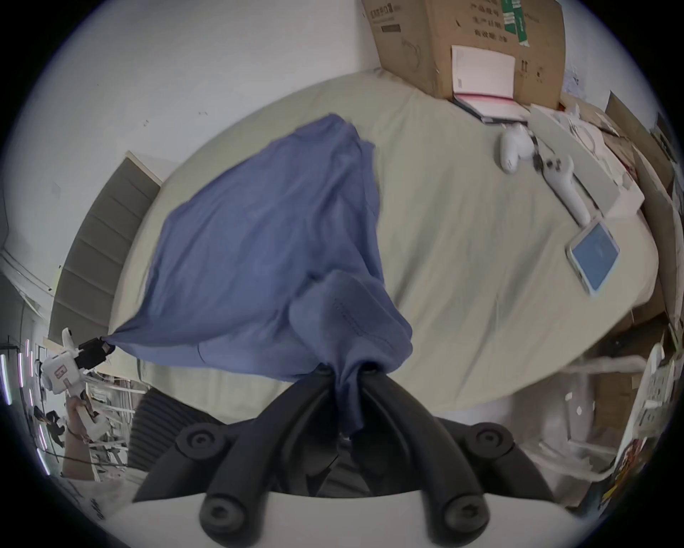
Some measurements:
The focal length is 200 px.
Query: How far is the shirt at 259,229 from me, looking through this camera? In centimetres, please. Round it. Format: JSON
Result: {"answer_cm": 29}
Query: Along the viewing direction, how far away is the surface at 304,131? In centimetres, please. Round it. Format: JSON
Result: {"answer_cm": 38}
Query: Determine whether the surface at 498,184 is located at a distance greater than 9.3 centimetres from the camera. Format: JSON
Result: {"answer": true}
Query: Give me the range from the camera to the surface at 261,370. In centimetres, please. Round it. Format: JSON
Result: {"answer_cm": 20}
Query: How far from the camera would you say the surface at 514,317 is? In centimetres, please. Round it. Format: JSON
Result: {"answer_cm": 16}
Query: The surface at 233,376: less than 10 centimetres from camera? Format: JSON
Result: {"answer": false}
